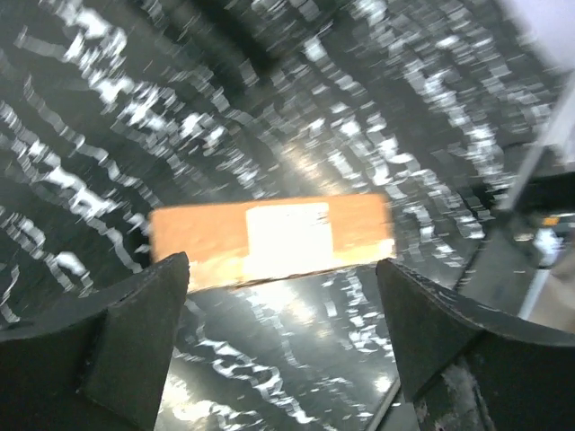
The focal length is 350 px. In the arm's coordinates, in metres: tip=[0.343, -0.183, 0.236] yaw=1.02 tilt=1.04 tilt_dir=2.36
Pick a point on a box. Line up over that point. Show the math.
Box: pixel (240, 244)
Where the gripper would land: (218, 264)
Gap right in the picture ≈ 0.019 m
Gap up in the picture ≈ 0.017 m
Picture right, in the arm's axes = (cos(yaw), sin(yaw)) = (cos(1.02), sin(1.02)) = (0.523, 0.852)
Picture up, in the arm's axes = (-sin(yaw), cos(yaw)) = (-0.852, 0.523)
Move = gap right × picture right + gap up × picture up = 0.019 × (0.523, 0.852) + 0.017 × (-0.852, 0.523) = (-0.005, 0.025) m
Goal = tip + move = (0.343, -0.183) + (-0.005, 0.025) = (0.338, -0.158) m
Distance to move = √((-0.005)² + 0.025²) = 0.025 m
Lined up before the move (within 0.02 m)? 0.025 ≥ 0.02, so no
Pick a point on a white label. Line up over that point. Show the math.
White label: pixel (290, 238)
Where the gripper would land: (218, 264)
Gap right in the picture ≈ 0.066 m
Gap up in the picture ≈ 0.025 m
Picture right, in the arm's axes = (cos(yaw), sin(yaw)) = (cos(1.02), sin(1.02)) = (0.523, 0.852)
Picture up, in the arm's axes = (-sin(yaw), cos(yaw)) = (-0.852, 0.523)
Move = gap right × picture right + gap up × picture up = 0.066 × (0.523, 0.852) + 0.025 × (-0.852, 0.523) = (0.013, 0.069) m
Goal = tip + move = (0.343, -0.183) + (0.013, 0.069) = (0.356, -0.114) m
Distance to move = √(0.013² + 0.069²) = 0.070 m
Lined up before the move (within 0.02 m)? 0.070 ≥ 0.02, so no
